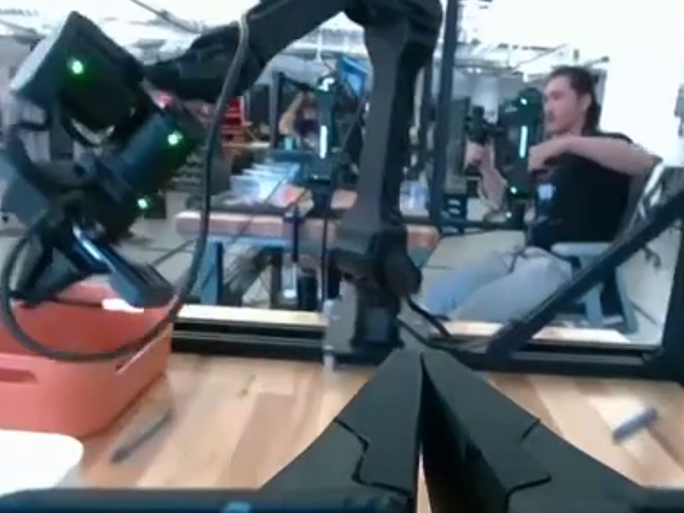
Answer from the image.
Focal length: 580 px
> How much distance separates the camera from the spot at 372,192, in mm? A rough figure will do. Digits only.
640
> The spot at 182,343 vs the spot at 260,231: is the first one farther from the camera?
No
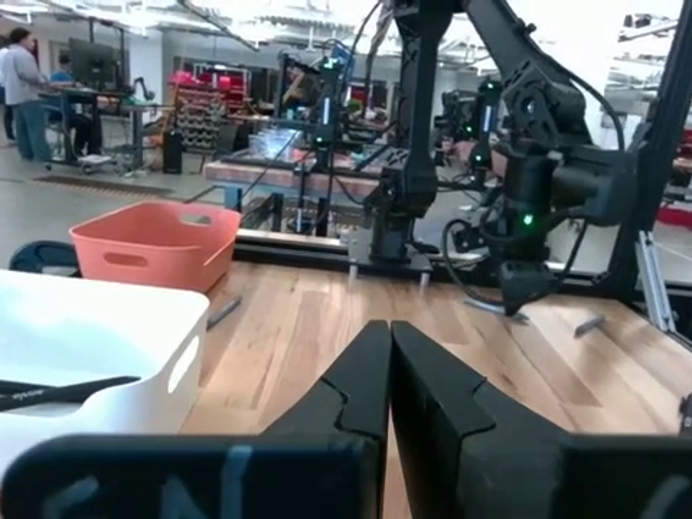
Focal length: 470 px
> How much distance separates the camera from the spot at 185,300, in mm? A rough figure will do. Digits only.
364
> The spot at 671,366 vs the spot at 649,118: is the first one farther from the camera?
No
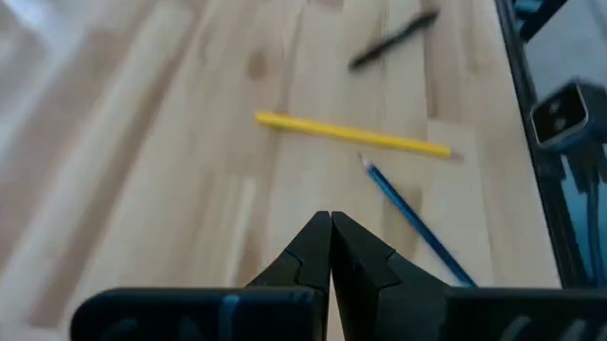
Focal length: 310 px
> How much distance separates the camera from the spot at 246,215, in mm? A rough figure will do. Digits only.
218
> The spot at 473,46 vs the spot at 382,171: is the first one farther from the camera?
Yes
